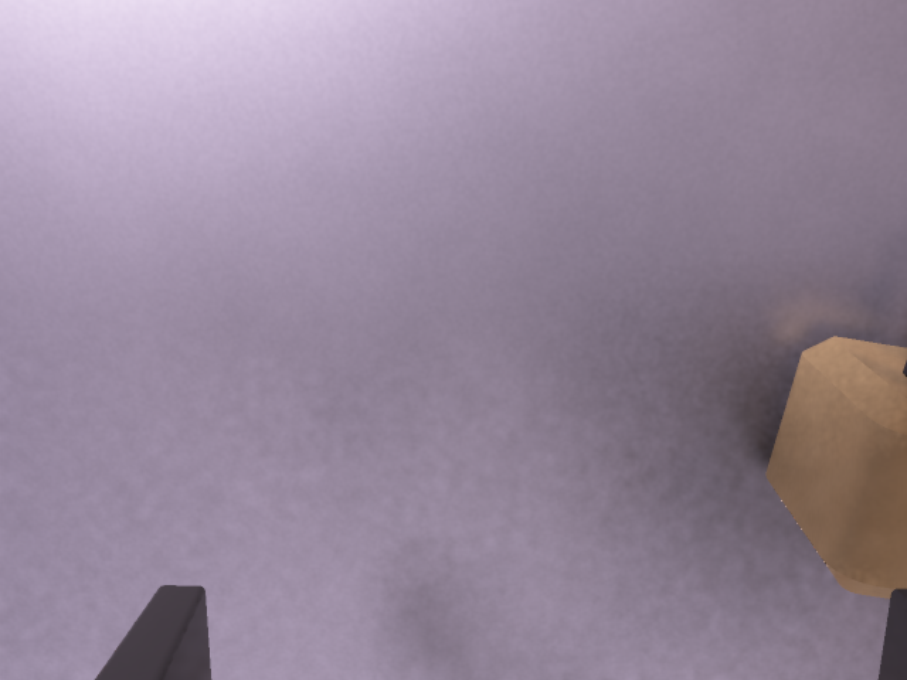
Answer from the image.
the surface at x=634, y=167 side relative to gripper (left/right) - Right.
